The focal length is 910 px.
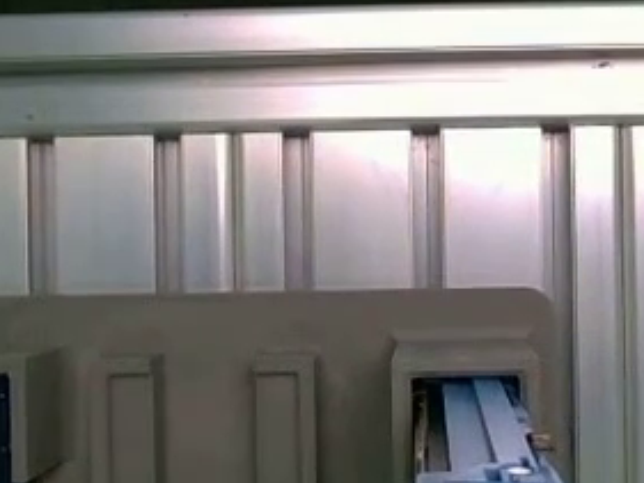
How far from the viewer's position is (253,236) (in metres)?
0.28

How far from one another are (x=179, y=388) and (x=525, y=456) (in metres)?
0.14

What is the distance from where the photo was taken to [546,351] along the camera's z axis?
0.869ft

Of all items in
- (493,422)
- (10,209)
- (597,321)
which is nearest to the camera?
(493,422)

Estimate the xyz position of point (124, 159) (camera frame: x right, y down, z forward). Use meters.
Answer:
(-0.059, -0.025, 0.286)

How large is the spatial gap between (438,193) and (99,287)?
10.7cm

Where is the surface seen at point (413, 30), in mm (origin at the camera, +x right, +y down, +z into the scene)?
(28, -64, 271)

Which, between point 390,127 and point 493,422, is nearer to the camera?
point 493,422

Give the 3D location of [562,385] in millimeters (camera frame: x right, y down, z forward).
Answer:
(73, 44, 271)

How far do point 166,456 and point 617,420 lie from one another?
13.6cm

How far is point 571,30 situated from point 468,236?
70mm

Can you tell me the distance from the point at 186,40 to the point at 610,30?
0.13 m

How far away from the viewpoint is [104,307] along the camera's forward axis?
28.0 cm

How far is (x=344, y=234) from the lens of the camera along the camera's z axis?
278 mm

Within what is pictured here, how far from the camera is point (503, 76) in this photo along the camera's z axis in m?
0.27

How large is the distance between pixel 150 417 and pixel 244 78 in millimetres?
104

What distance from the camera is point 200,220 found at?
28.3cm

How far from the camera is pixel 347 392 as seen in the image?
0.886 ft

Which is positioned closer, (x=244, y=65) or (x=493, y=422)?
(x=493, y=422)

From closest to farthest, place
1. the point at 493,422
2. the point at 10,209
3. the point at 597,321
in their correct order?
the point at 493,422, the point at 597,321, the point at 10,209

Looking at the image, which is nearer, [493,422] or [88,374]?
[493,422]

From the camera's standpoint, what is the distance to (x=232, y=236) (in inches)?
11.11

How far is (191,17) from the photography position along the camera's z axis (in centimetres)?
28.1
